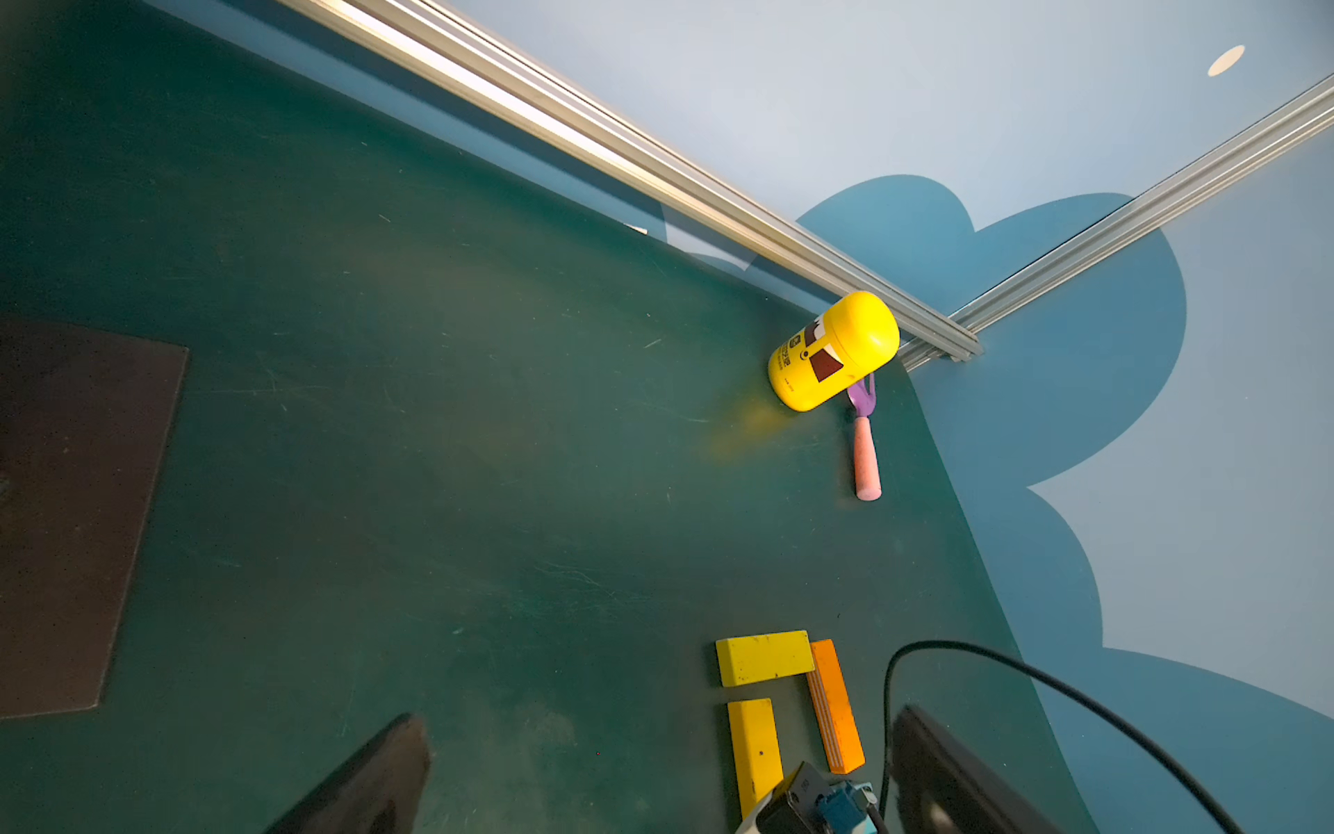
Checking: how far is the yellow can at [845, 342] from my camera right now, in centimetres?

42.0

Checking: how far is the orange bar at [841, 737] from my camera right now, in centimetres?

34.5

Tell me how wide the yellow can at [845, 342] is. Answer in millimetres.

65

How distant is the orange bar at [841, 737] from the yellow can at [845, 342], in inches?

11.8

